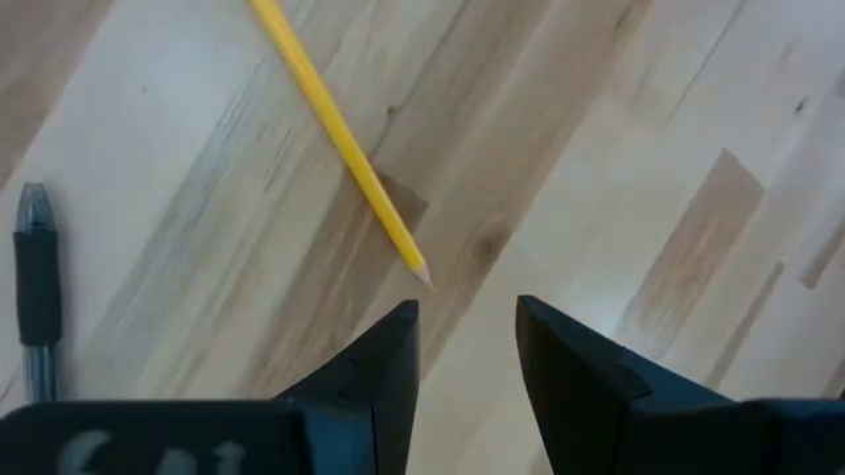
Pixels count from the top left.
To point my fingers straight at the yellow pencil at pixel (x=341, y=143), up or down in my image?
Up

How far left/right must the TCP travel to sit in line with the yellow pencil at pixel (x=341, y=143)?
Left 4.4 centimetres

How far ahead of the fingertips, along the approach axis, is the yellow pencil at pixel (x=341, y=143)?
7.6 centimetres

